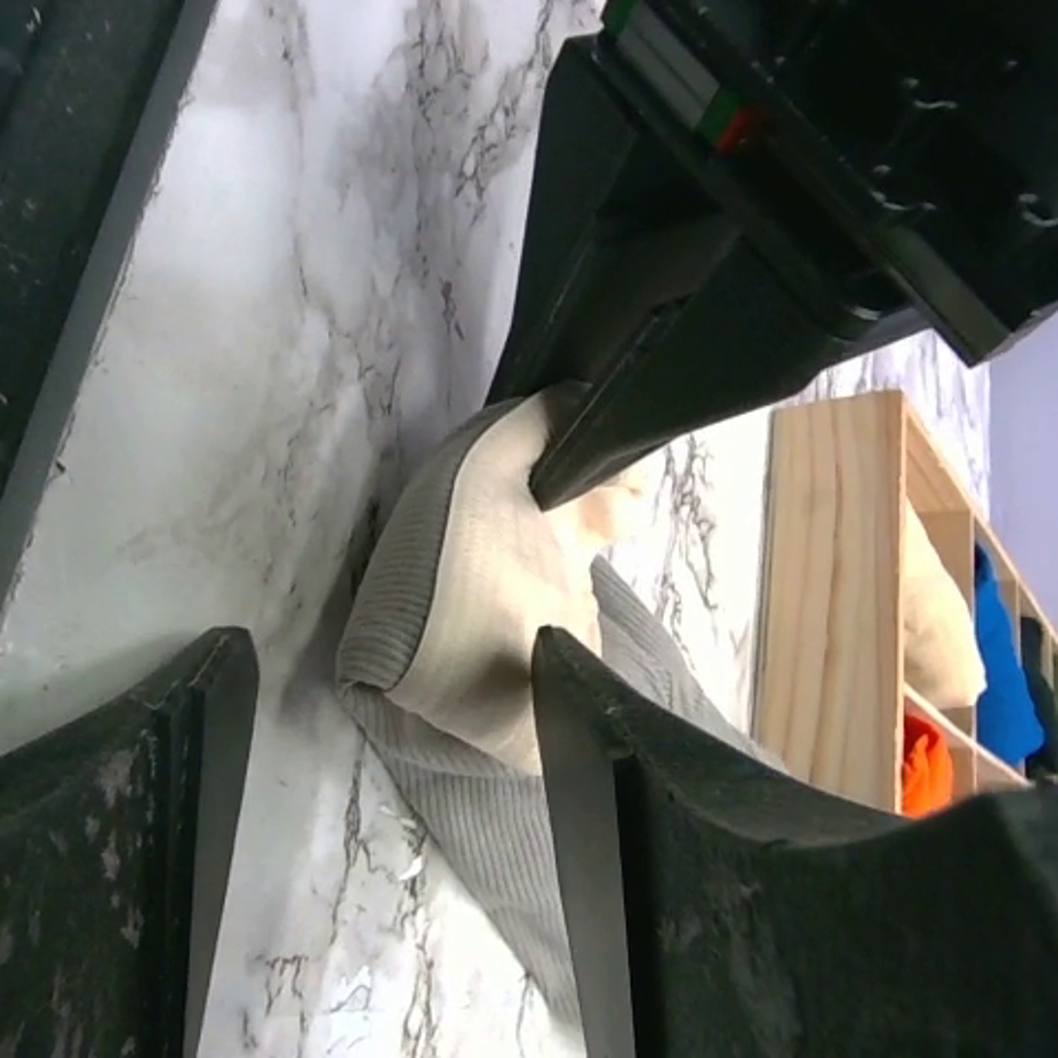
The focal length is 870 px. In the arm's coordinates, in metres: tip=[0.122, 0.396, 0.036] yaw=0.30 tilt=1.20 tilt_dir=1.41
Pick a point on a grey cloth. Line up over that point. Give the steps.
Grey cloth: pixel (486, 810)
Where the gripper would land: (391, 648)
Gap right in the image: about 0.043 m
Gap up in the image: about -0.035 m
Image right, in the arm's axes = (cos(yaw), sin(yaw)) = (cos(0.30), sin(0.30)) = (0.955, 0.296)
Image up, in the arm's axes = (-sin(yaw), cos(yaw)) = (-0.296, 0.955)
Move = gap right * image right + gap up * image up = 0.043 * (0.955, 0.296) + (-0.035) * (-0.296, 0.955) = (0.051, -0.021) m
Goal = tip + move = (0.122, 0.396) + (0.051, -0.021) = (0.173, 0.375) m
Length of the move = sqrt(0.051^2 + (-0.021)^2) = 0.055 m
Lined up before moving (within 0.02 m)? 0.055 >= 0.02, so no
